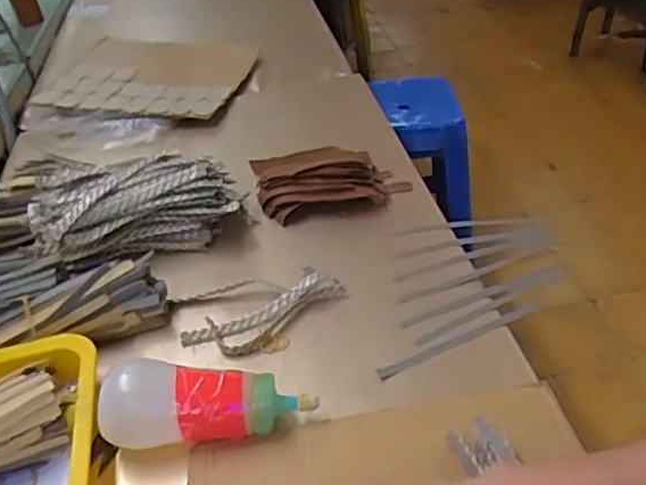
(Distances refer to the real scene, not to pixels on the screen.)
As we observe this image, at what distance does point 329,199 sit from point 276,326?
177 millimetres

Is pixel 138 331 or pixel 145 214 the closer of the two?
pixel 138 331

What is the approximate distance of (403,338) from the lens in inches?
22.33

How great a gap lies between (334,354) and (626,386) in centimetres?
102.6

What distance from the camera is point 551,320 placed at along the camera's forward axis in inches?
57.89

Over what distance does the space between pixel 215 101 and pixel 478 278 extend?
19.90 inches

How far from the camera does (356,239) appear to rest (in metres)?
0.663

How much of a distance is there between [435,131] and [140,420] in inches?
41.35

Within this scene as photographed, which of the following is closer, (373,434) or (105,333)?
(373,434)

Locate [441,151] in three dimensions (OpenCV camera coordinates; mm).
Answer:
(263, -201, 1418)

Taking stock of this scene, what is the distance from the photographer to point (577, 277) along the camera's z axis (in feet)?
5.134

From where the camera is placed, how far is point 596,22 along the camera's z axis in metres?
2.465

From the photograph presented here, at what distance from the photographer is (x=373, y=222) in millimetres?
689

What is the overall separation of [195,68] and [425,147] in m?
0.535

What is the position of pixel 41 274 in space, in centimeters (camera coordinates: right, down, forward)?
(-26.6, 3.1, 61.5)

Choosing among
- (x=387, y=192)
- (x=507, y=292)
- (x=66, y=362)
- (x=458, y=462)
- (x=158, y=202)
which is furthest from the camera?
(x=387, y=192)

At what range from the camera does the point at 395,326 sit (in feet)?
1.894

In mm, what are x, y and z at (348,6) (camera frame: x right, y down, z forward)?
(91, -835, 2273)

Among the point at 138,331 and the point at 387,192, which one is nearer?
the point at 138,331

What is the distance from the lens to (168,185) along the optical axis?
656 mm

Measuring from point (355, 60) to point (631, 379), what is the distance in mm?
1645

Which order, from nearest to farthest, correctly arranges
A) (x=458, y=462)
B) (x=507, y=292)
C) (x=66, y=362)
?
(x=458, y=462), (x=66, y=362), (x=507, y=292)

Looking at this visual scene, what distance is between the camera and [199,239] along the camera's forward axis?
680mm
